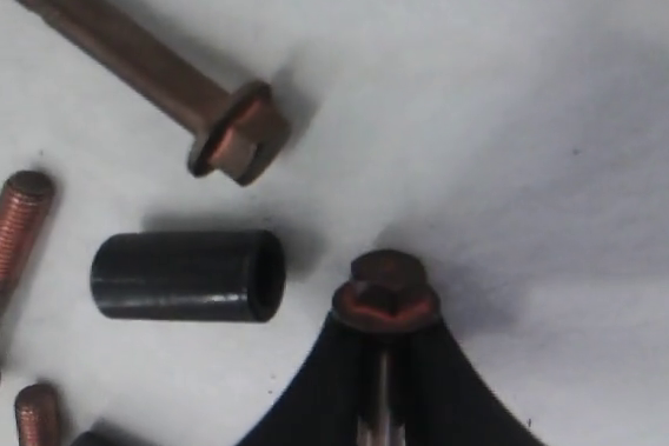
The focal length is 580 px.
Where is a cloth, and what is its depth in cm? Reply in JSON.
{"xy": [589, 92], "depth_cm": 9.7}
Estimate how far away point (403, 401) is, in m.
0.103
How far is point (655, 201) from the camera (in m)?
0.101
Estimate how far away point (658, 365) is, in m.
0.112
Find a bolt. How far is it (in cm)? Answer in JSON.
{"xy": [385, 292], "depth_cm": 10.4}
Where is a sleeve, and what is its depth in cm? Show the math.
Location: (190, 277)
Opposite edges: (90, 275), (285, 275)
Size in pixels = 285 - 90 = 195 px
Physical size ≈ 3.7 cm
Distance from the camera = focal length * physical size / size in pixels = 580 * 3.7 / 195 = 11.0 cm
